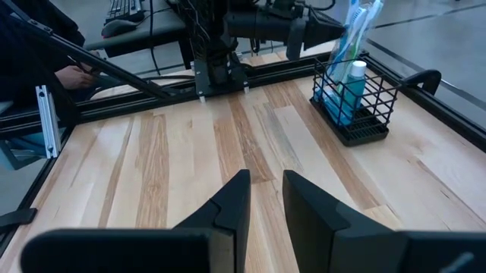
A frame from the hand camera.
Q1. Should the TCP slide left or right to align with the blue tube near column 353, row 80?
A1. right

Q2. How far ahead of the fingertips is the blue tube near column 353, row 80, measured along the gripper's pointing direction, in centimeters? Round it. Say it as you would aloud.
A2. thirty-four centimetres

